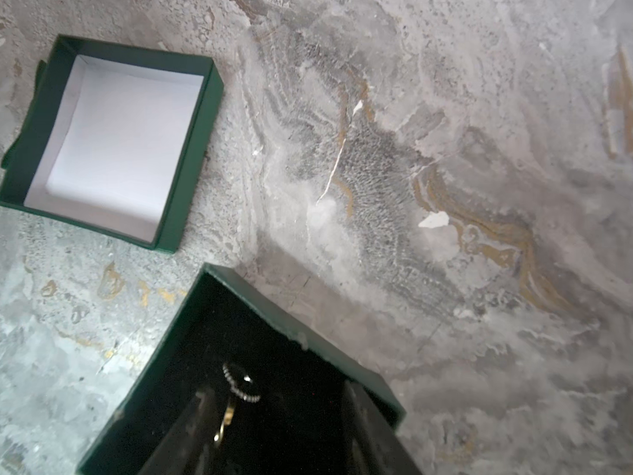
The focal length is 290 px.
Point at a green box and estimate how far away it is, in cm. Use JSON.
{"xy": [102, 161], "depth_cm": 15.5}
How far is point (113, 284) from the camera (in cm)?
14.3
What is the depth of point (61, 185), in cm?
15.6
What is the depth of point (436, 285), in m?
0.126
